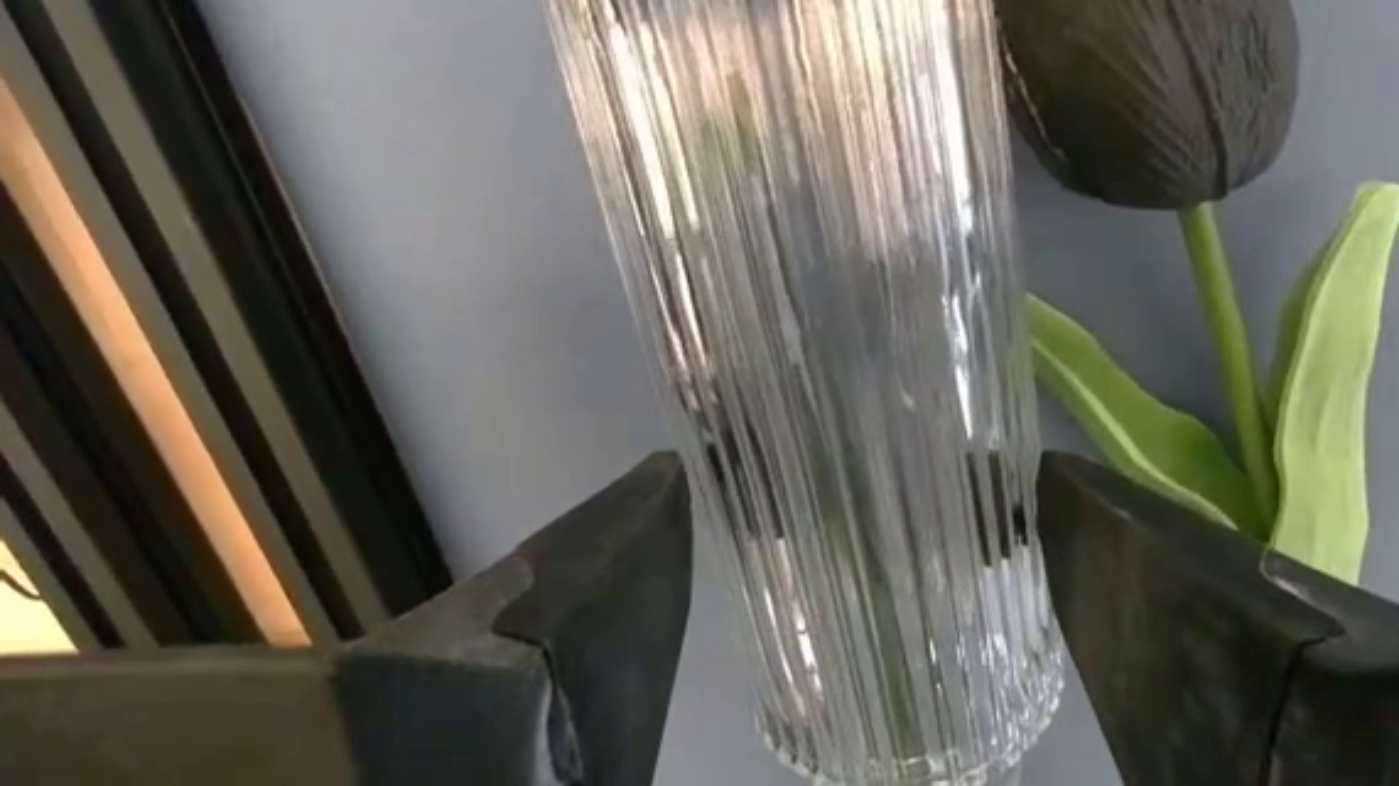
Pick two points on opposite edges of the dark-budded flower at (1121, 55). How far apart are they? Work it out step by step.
Physical size ≈ 3.0 cm
Endpoints: (1007, 55), (1297, 55)
Size in the image = 1297 − 1007 = 290 px
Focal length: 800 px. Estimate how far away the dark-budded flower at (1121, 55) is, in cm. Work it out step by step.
Distance = focal length × physical size / size in the image = 800 × 3.0 / 290 = 8.3 cm
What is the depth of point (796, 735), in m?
0.111
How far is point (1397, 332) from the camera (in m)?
0.116
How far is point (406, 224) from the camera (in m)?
0.127
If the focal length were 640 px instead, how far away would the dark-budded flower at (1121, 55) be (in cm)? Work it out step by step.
Distance = focal length × physical size / size in the image = 640 × 3.0 / 290 = 6.6 cm
